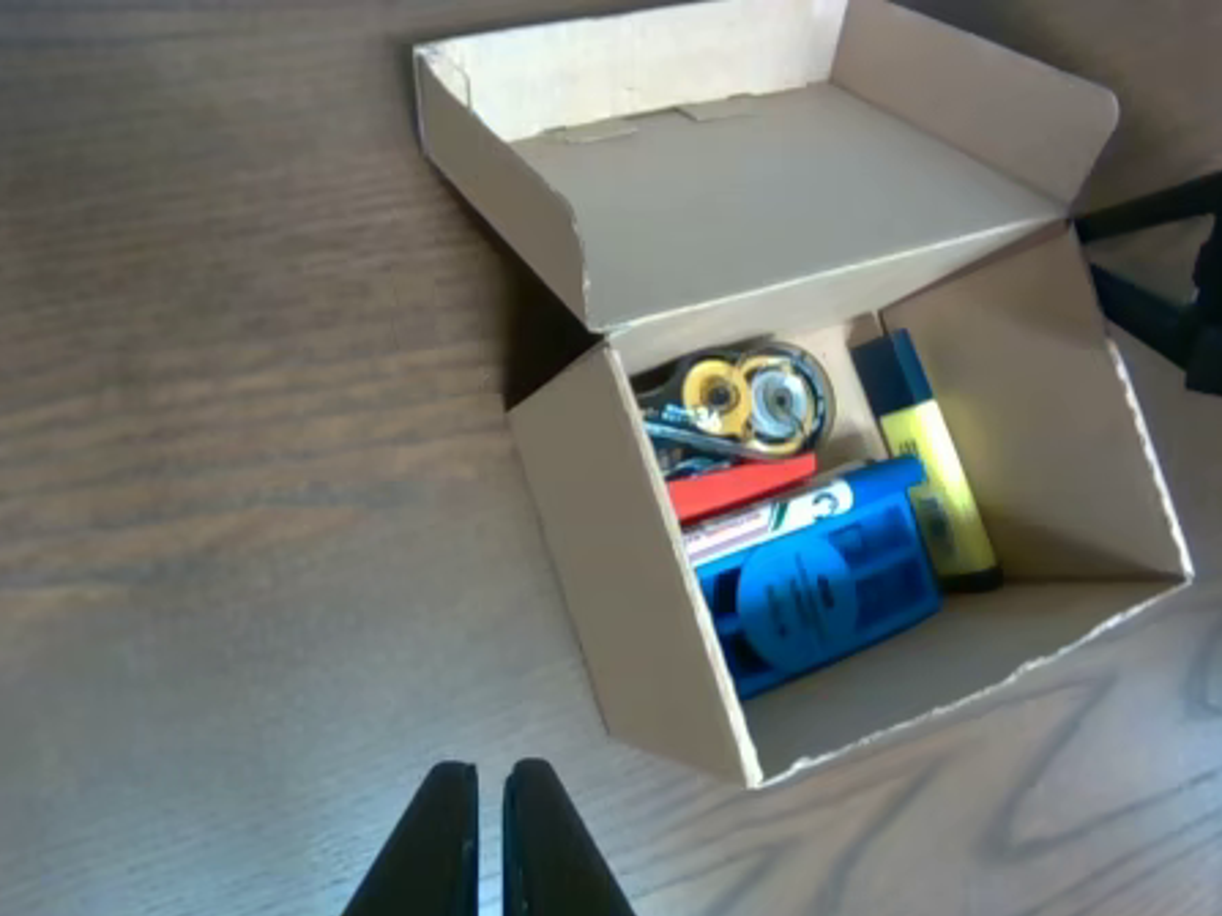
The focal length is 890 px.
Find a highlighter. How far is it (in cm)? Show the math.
Position in the image: (889, 367)
Edge pixels: (878, 340), (976, 589)
Size in pixels = sqrt((976 - 878)^2 + (589 - 340)^2) = 268 px
Real size ≈ 11.5 cm
Depth = focal length * real size / size in pixels = 890 * 11.5 / 268 = 38.2 cm
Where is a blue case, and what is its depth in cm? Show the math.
Position in the image: (816, 591)
Edge pixels: (806, 527), (861, 650)
Size in pixels = sqrt((861 - 806)^2 + (650 - 527)^2) = 135 px
Real size ≈ 5.3 cm
Depth = focal length * real size / size in pixels = 890 * 5.3 / 135 = 34.9 cm
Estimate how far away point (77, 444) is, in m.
0.30
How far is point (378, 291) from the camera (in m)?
0.34
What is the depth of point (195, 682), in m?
0.31
